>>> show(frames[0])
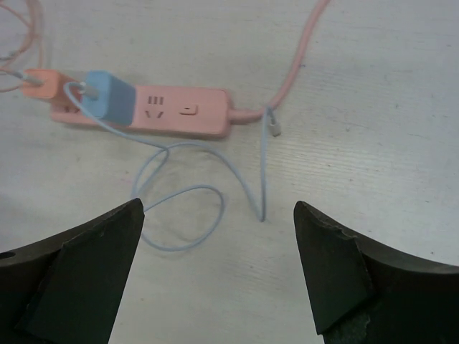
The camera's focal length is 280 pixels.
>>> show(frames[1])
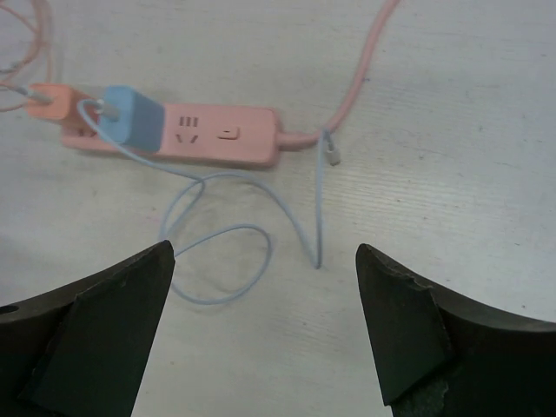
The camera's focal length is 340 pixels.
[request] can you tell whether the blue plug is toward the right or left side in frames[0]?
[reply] left
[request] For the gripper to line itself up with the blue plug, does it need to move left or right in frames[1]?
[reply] left
